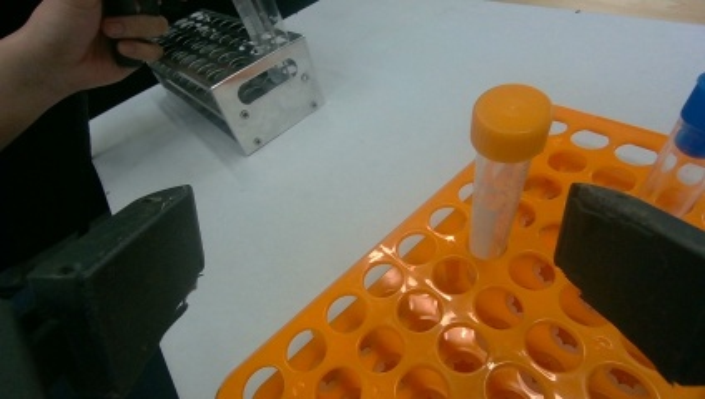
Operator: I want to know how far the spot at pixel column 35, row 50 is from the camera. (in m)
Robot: 0.298 m
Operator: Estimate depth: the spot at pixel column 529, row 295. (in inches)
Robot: 5.7 in
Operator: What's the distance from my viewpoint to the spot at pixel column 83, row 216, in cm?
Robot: 127.3 cm
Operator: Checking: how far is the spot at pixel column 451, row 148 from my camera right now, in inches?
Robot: 11.3 in
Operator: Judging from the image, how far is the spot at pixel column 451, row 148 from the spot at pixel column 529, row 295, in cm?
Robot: 16.3 cm
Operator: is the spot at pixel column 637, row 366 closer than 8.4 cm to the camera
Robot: no
